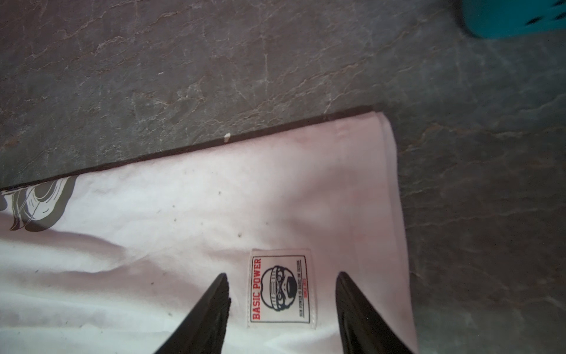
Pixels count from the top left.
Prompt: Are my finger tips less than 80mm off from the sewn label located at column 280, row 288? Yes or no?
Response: yes

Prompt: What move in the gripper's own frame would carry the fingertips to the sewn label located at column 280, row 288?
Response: right 2mm, then down 29mm, then forward 19mm

